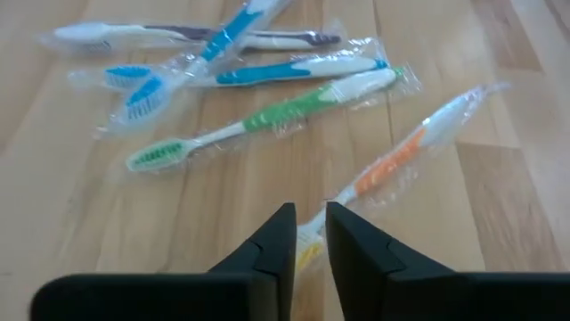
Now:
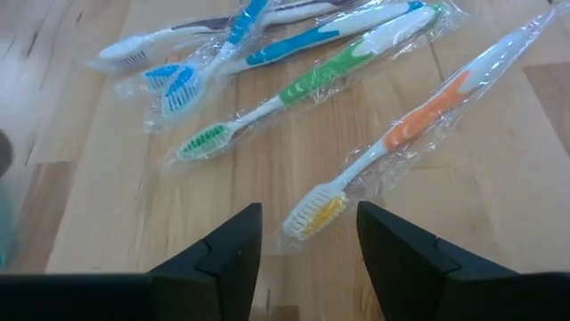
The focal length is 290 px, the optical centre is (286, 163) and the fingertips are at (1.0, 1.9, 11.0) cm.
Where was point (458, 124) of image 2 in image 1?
[414, 181]
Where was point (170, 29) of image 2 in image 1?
[142, 27]
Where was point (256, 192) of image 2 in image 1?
[204, 216]
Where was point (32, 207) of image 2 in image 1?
out of view
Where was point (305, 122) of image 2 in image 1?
[263, 154]
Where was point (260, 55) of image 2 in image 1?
[231, 77]
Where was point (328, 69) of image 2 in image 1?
[293, 107]
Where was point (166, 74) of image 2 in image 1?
[130, 75]
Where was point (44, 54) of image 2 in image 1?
out of view
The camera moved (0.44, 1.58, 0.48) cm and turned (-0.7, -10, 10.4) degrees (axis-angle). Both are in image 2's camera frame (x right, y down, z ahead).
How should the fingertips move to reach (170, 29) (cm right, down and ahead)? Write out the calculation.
Same point in image 1: (142, 27)
Lens distortion: small
With the camera's turn undone = (142, 27) rotated by (0.7, 10, -10.4) degrees = (179, 55)
Parallax in y = 55 - 29 = 26 px
Pixels from centre = 55 - 163 = -108 px
Depth = (focal length * move down - pixels from centre * move ahead) / parallax = (290 * 1.58 - (-108) * 0.48) / 26 = (458.2 - (-51.84)) / 26 = 510.04 / 26 = 19.6 cm
Right of the camera ≈ -8.0 cm
Down from the camera ≈ -9.1 cm
Offset = (right, down, depth) - fingertips = (-8.0, -9.1, 19.6) - (1.0, 1.9, 11.0) = (-9.0, -11.0, 8.6) cm
Is that point where the fingertips would close? no
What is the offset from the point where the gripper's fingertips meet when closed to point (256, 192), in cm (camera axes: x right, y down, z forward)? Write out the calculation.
Same point in image 1: (204, 216)
Lens distortion: small
With the camera's turn undone = (204, 216) rotated by (0.7, 10, -10.4) degrees = (267, 220)
Parallax in y = 220 - 192 = 28 px
Pixels from centre = 220 - 163 = 57 px
Depth = (focal length * move down - pixels from centre * move ahead) / parallax = (290 * 1.58 - 57 * 0.48) / 28 = (458.2 - 27.36) / 28 = 430.84 / 28 = 15.4 cm
Right of the camera = (x - centre x) * depth / focal length = (256 - 286) * 15.4 / 290 = -1.6 cm
Down from the camera = (y - centre y) * depth / focal length = (192 - 163) * 15.4 / 290 = 1.5 cm
Offset = (right, down, depth) - fingertips = (-1.6, 1.5, 15.4) - (1.0, 1.9, 11.0) = (-2.6, -0.4, 4.4) cm
Is that point where the fingertips would close? no
